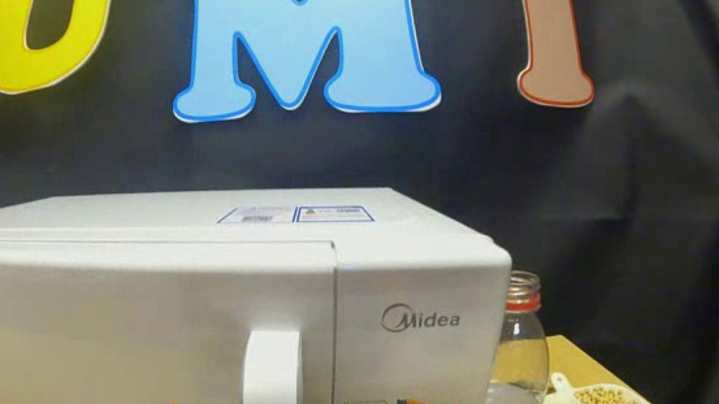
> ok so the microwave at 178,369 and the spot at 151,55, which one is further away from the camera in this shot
spot at 151,55
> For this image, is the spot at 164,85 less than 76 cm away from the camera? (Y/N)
Y
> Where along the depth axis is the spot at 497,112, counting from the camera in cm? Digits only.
53.6
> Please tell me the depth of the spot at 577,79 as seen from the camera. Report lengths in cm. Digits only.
53.6
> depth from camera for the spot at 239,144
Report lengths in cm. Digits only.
53.1
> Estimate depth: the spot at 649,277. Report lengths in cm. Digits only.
52.0
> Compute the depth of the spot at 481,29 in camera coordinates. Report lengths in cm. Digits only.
52.6
